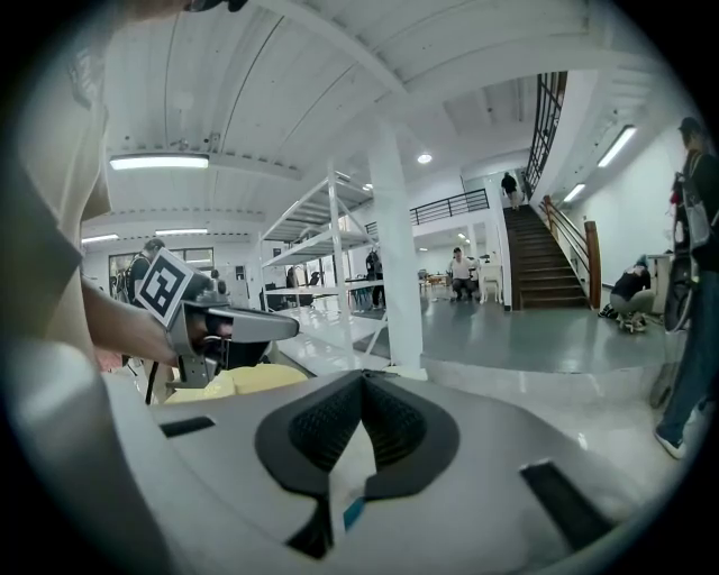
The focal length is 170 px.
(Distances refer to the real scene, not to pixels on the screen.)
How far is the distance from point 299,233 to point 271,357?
1960mm

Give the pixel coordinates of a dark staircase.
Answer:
(549, 253)

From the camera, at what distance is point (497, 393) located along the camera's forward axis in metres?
1.032

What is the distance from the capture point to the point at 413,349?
1484 millimetres

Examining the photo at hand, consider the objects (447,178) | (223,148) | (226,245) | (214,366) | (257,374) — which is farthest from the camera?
(447,178)

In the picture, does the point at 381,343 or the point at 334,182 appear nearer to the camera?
the point at 334,182

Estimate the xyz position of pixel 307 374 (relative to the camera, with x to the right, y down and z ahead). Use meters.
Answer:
(-0.648, 1.122, 1.904)

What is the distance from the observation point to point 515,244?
2181 mm

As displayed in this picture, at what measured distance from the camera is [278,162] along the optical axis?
6.940 ft

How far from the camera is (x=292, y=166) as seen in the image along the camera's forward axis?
2.303 metres

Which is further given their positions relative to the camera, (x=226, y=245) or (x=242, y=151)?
(x=226, y=245)

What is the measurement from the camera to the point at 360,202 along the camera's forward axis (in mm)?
1751

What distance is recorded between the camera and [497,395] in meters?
1.031

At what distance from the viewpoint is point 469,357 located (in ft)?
4.340

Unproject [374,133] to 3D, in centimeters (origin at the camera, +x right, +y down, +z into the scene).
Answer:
(15.1, -154.1, 140.2)

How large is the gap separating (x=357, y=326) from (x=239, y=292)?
438.3cm

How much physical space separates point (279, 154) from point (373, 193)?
169.0 cm

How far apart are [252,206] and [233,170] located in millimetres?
1797
